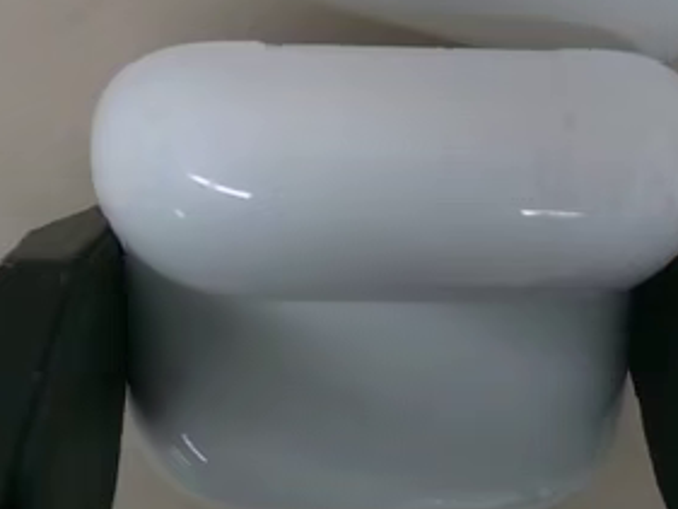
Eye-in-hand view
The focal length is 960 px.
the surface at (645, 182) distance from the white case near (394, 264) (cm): 2.1
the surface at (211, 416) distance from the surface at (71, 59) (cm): 3.7
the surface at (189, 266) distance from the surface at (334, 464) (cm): 2.6
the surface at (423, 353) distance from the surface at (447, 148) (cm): 2.1
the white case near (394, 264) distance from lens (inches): 3.0
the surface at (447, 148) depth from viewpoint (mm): 75
